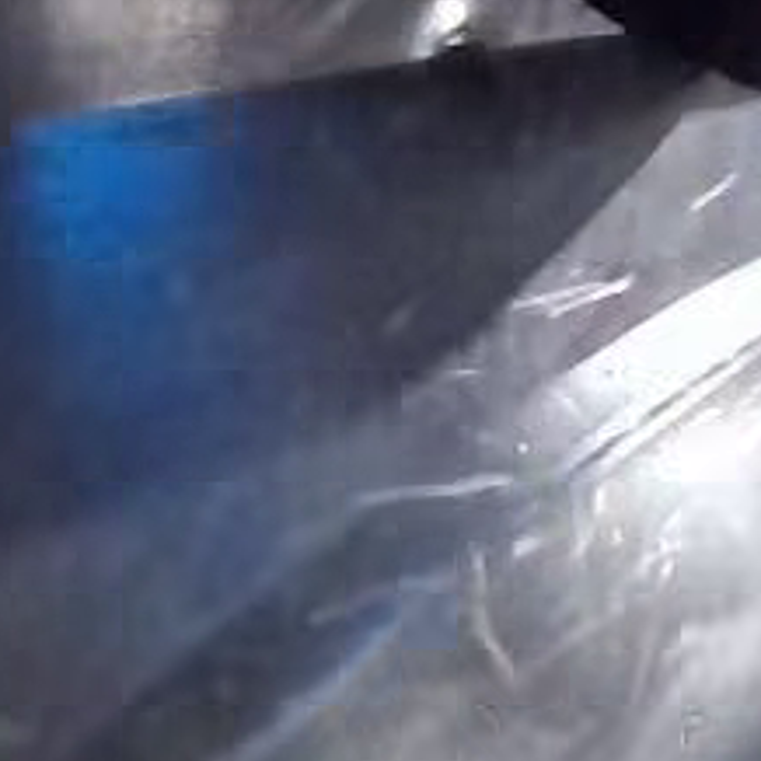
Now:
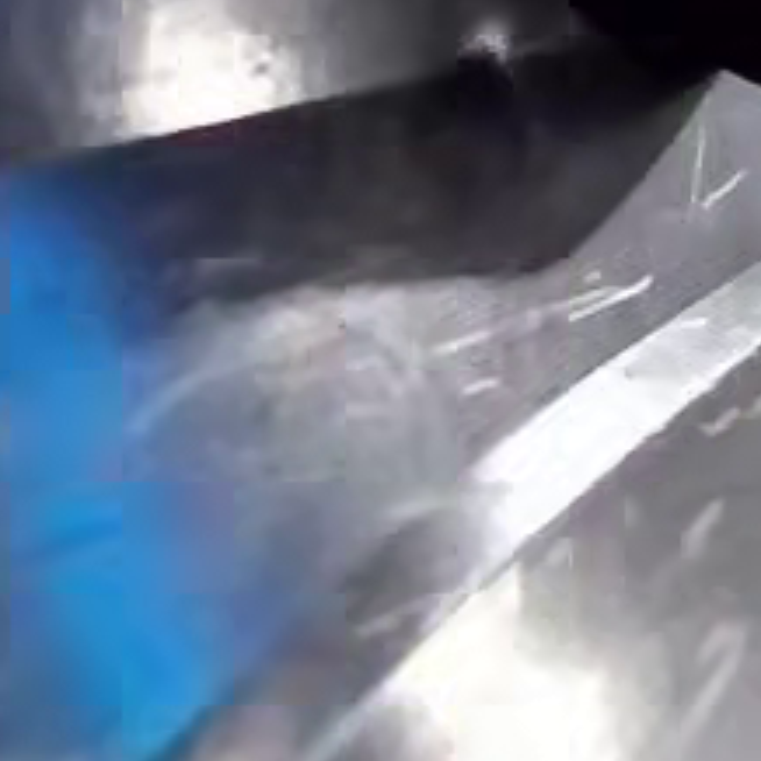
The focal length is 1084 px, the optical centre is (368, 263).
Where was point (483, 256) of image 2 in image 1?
moved
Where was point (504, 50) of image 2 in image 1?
moved
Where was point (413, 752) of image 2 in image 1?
moved
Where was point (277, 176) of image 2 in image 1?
moved
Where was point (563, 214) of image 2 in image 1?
moved
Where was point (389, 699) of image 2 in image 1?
moved
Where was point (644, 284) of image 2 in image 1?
moved
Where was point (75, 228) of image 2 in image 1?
moved
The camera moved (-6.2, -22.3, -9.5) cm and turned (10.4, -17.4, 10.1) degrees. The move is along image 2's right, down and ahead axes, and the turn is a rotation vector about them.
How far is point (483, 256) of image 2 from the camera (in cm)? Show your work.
Same point in image 1: it moved, so can't triangulate
Depth by eye: about 8.7 cm
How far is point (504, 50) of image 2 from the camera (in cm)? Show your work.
Same point in image 1: it moved, so can't triangulate
Depth by eye: about 9.0 cm
